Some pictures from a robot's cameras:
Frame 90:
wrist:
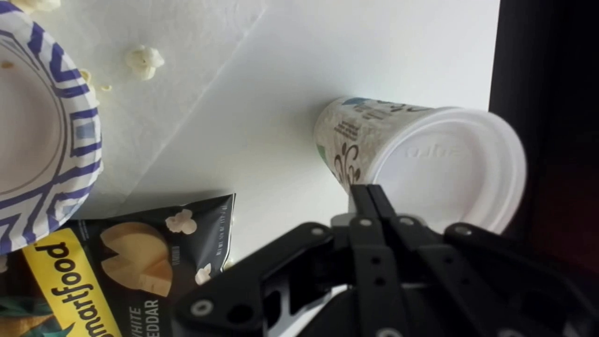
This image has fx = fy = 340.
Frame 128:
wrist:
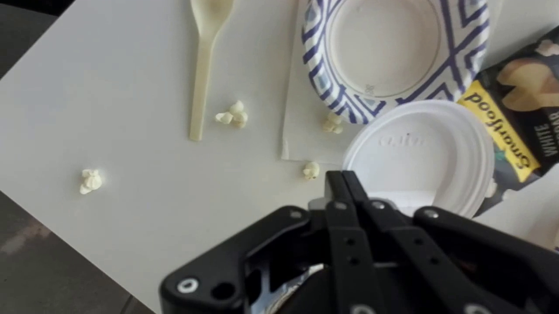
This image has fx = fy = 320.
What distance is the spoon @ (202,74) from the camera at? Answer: 0.284 m
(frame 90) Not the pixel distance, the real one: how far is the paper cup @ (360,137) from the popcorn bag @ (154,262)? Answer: 0.157 m
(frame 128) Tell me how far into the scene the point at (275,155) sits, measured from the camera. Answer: 0.312 m
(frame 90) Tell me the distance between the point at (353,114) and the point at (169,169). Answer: 0.136 m
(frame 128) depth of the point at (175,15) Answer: 0.271 m
